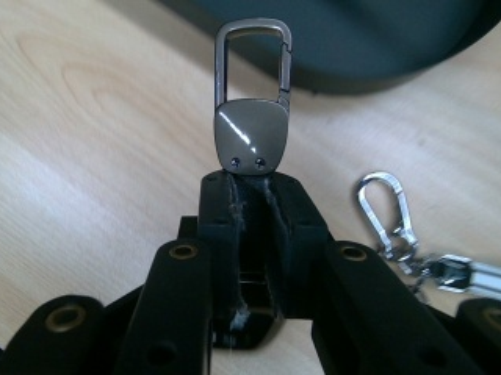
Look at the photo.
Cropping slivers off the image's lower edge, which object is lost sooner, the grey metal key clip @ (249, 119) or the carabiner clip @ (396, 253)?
the carabiner clip
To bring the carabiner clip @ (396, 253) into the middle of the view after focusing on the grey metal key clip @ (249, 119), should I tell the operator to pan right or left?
right
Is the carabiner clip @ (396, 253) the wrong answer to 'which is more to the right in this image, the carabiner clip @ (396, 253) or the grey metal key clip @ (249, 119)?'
no
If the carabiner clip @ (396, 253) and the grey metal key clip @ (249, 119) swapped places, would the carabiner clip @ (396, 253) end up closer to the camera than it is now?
yes
